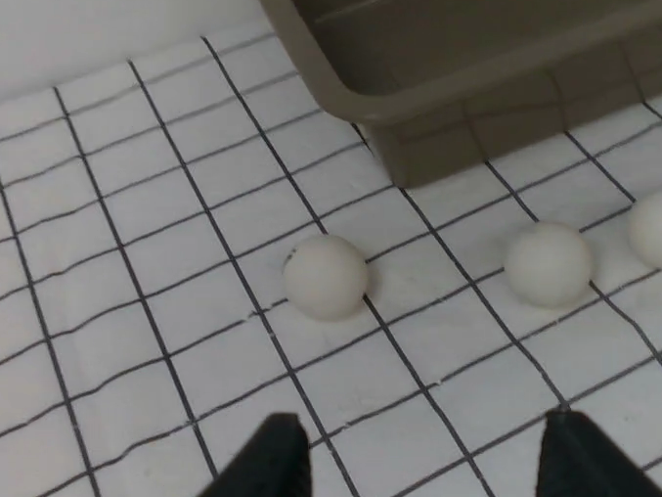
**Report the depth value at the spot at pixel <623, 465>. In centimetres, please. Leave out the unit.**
9.6

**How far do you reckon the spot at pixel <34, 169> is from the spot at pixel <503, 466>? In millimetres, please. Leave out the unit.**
312

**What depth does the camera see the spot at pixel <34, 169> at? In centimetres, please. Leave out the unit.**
51.3

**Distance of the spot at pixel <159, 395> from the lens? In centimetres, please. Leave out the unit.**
40.7

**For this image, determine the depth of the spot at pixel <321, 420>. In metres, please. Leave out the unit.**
0.386

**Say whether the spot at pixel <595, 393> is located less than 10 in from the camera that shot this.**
No

